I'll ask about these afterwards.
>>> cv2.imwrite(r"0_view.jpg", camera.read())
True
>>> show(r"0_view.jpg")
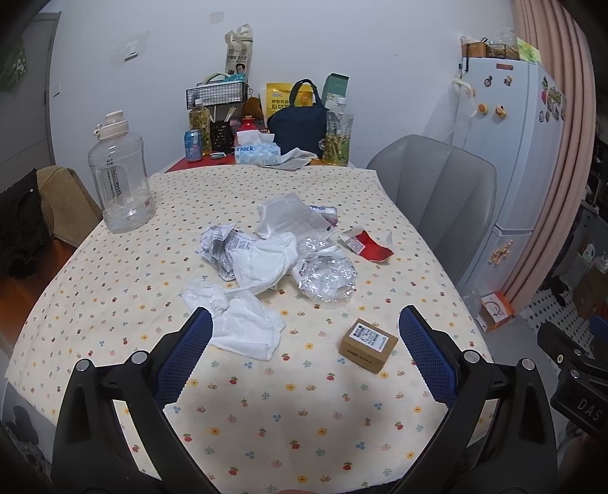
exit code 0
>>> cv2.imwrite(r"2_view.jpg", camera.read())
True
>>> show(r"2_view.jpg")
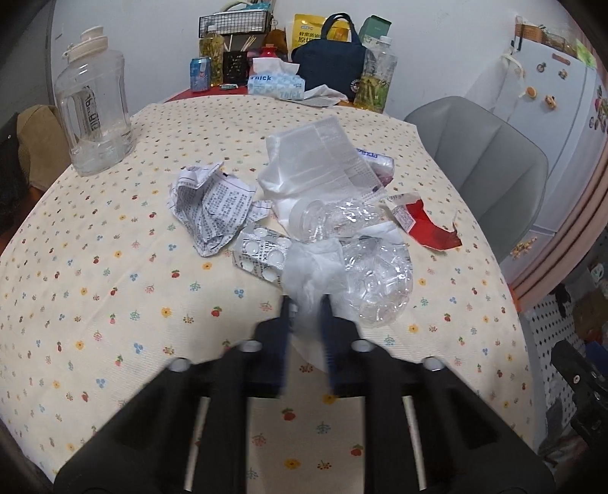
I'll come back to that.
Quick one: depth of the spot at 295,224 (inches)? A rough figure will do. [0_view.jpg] Close to 12 inches.
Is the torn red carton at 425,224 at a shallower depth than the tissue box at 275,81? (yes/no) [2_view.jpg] Yes.
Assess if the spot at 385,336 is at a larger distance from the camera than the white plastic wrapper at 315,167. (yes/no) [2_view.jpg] No.
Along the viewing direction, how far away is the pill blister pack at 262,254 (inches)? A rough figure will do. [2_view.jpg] Close to 6 inches.
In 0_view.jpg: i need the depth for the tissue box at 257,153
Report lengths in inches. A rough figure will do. I'd say 26 inches.
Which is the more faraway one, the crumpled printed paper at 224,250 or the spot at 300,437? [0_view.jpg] The crumpled printed paper at 224,250.
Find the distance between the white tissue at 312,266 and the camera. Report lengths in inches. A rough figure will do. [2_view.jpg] It's about 5 inches away.
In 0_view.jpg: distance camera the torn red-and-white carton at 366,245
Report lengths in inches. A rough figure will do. About 14 inches from the camera.
